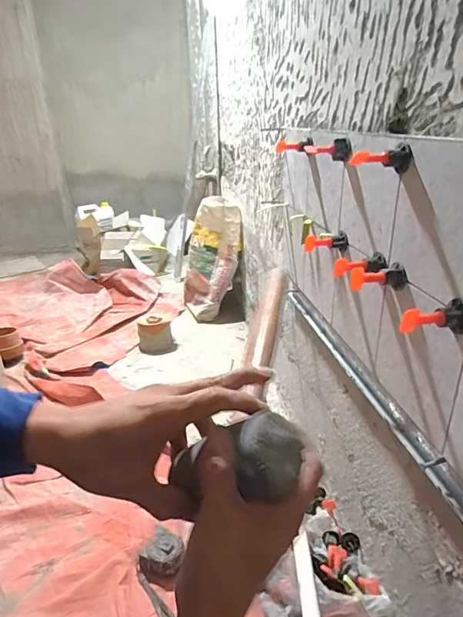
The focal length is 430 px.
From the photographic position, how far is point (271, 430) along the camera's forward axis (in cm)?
29.8

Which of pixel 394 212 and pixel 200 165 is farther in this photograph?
pixel 200 165

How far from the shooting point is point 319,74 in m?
0.710

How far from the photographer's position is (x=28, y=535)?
2.617 feet

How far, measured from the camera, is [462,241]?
376mm

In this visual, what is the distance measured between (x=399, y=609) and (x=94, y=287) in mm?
1576

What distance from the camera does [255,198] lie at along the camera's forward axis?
1.270 metres

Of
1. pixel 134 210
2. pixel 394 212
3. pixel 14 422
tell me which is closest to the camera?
pixel 14 422

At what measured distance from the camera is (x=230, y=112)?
1534mm

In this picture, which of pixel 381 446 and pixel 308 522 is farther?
pixel 308 522

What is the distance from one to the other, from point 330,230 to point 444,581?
0.473 m

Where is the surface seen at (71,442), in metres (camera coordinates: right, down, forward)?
(-0.110, 0.092, 0.292)

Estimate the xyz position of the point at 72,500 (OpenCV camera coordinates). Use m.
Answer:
(-0.324, 0.392, 0.869)

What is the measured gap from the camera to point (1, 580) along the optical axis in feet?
2.365

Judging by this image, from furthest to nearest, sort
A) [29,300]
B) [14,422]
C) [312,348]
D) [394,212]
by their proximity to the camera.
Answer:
1. [29,300]
2. [312,348]
3. [394,212]
4. [14,422]

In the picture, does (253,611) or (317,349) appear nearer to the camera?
(253,611)

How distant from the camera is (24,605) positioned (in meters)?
0.681

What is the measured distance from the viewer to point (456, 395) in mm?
403

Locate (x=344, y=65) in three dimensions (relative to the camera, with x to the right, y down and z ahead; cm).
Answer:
(16.4, -35.3, 61.8)

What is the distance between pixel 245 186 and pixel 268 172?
0.940ft

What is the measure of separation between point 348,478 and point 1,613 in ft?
1.961

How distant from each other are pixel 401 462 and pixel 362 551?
24.7 cm

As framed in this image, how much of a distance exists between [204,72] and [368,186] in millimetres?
1515
